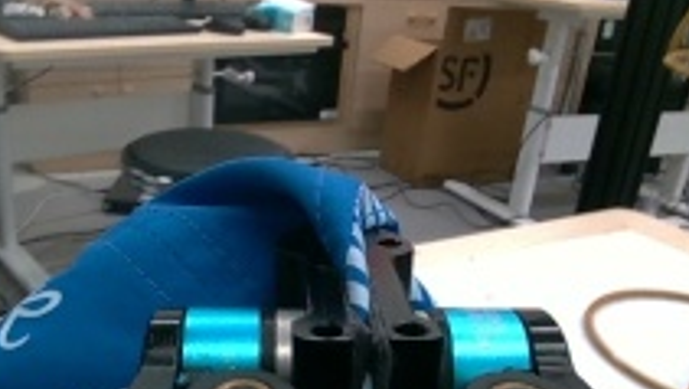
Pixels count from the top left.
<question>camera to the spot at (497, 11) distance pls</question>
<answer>Around 2.61 m</answer>
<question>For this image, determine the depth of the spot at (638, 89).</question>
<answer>Around 1.38 m</answer>
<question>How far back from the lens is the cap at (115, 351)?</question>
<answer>Around 0.15 m</answer>
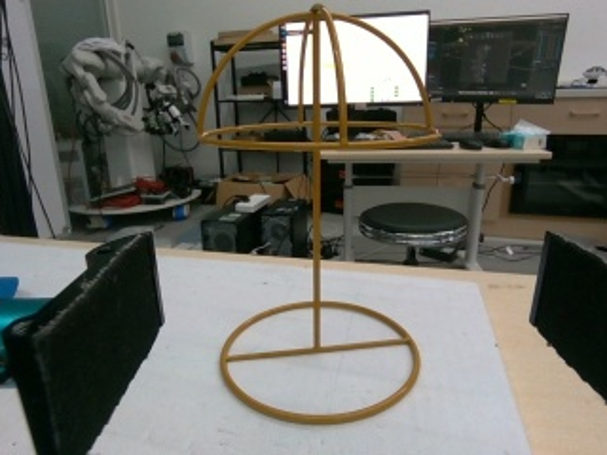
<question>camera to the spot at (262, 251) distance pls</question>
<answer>Around 1.85 m</answer>
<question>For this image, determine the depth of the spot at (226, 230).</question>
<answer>Around 1.68 m</answer>
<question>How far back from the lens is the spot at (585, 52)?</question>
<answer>Around 2.52 m</answer>
